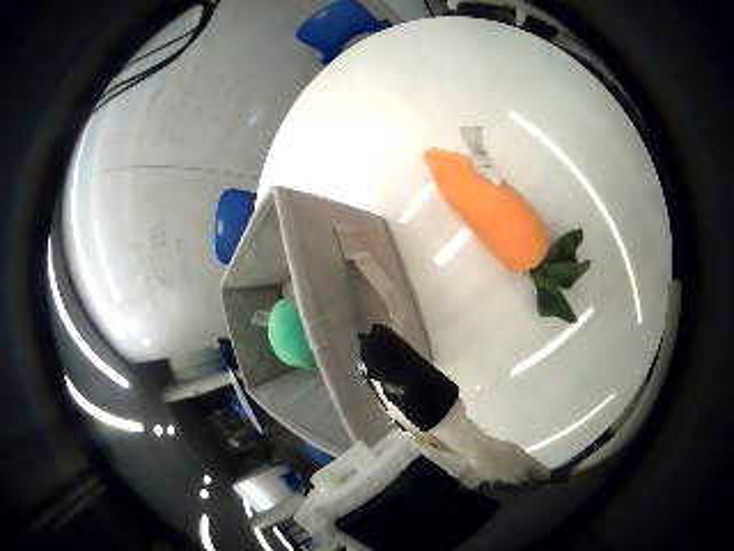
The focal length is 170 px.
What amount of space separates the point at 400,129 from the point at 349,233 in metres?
0.19

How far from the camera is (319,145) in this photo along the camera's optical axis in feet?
1.02

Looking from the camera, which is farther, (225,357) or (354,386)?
(225,357)

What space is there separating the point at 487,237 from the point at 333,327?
0.473 ft

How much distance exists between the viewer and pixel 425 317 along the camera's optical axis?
8.54 inches

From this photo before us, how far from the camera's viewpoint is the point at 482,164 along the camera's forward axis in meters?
0.10

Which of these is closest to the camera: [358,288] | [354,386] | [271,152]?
[354,386]

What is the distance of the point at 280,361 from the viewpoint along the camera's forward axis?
0.35 meters

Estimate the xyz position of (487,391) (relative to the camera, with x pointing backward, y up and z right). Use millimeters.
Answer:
(-166, -158, 161)

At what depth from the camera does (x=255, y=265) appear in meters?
0.24

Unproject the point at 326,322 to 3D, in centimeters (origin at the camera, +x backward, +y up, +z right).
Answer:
(-10.4, -3.1, -2.4)

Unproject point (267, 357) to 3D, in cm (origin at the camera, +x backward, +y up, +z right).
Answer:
(-33.1, -19.1, -22.1)

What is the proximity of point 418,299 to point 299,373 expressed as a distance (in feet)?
1.04

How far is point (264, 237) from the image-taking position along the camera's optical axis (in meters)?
0.18

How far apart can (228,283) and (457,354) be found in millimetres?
405

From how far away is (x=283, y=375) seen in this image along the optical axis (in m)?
0.34

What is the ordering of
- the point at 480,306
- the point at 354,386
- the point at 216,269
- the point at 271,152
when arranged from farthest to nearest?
the point at 216,269 → the point at 271,152 → the point at 480,306 → the point at 354,386

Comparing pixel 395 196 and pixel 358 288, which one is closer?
pixel 358 288

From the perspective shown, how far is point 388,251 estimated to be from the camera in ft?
0.68

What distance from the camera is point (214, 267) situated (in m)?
1.92

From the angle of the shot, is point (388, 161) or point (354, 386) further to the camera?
point (388, 161)

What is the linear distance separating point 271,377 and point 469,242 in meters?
0.45

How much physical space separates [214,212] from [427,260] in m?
2.13
